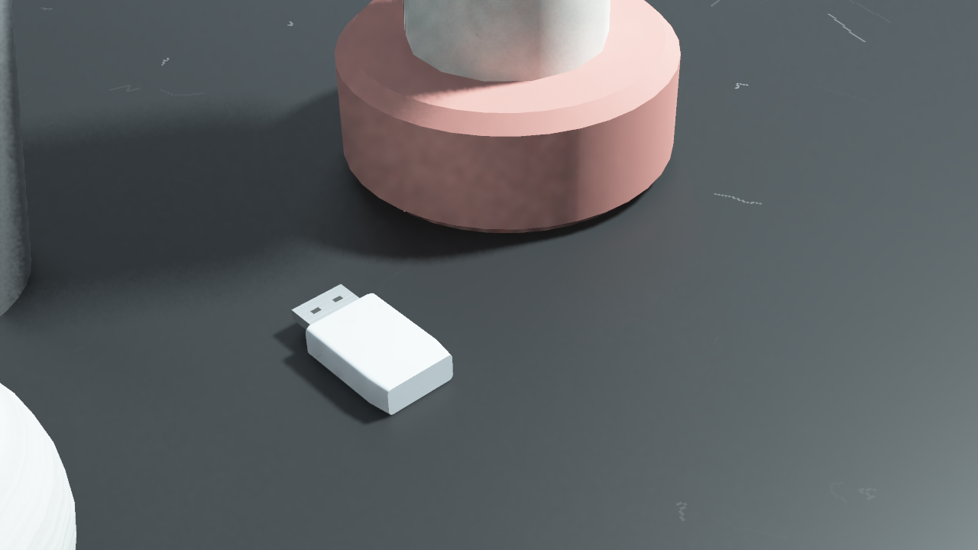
Guess how far the plug at x=373, y=347 is from the lens. Roughly is fine. Tell me briefly.
=> 292 millimetres or so.
i need the depth for the point at x=844, y=437
Roughly is fine. Tell me briefly.
=> Looks like 280 millimetres.
Of the point at x=34, y=548 and the point at x=169, y=522, which sits deeper in the scene? Answer in a sentence.
=> The point at x=169, y=522 is farther.
